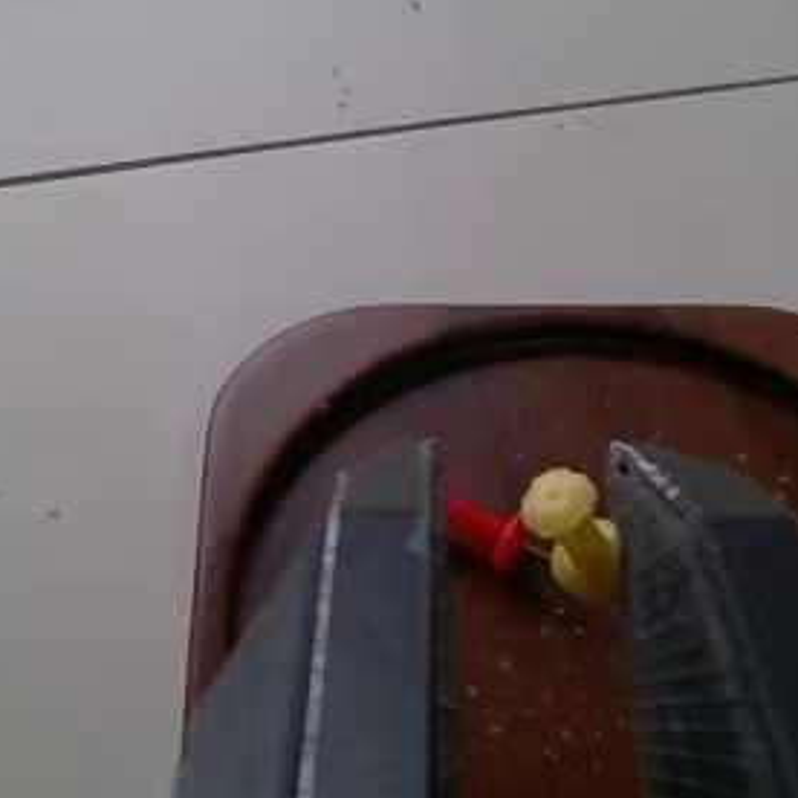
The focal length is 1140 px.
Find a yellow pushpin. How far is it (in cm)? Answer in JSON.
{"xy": [559, 501], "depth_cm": 13.8}
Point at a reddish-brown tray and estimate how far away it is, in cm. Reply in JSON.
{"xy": [518, 391], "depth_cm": 15.7}
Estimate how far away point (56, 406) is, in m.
0.163
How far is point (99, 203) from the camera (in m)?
0.189
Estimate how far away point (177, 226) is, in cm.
18.7
